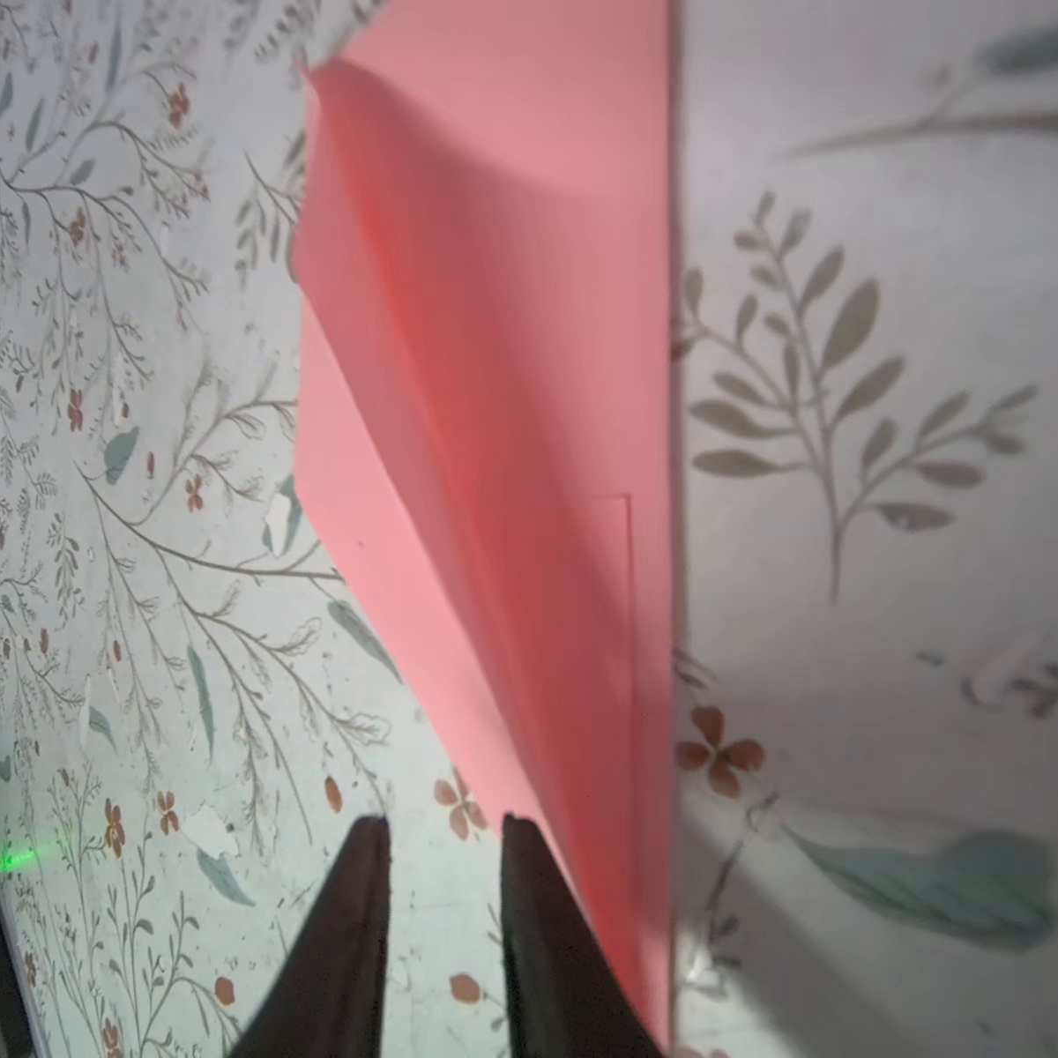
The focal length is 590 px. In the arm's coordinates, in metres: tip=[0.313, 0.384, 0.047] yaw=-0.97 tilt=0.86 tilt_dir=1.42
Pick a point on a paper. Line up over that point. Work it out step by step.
Paper: at (482, 226)
Spot straight below the gripper: (518, 807)
Error right in the picture ≈ -0.002 m
Error up in the picture ≈ 0.105 m
Picture right, in the arm's axes = (cos(yaw), sin(yaw)) = (cos(-0.97), sin(-0.97)) = (0.565, -0.825)
Picture up, in the arm's axes = (-sin(yaw), cos(yaw)) = (0.825, 0.565)
Move = error right × picture right + error up × picture up = -0.002 × (0.565, -0.825) + 0.105 × (0.825, 0.565) = (0.085, 0.061) m
Target = tip + move = (0.313, 0.384) + (0.085, 0.061) = (0.398, 0.445) m
Distance to move = √(0.085² + 0.061²) = 0.105 m
Lined up before moving (within 0.02 m)? 0.105 ≥ 0.02, so no
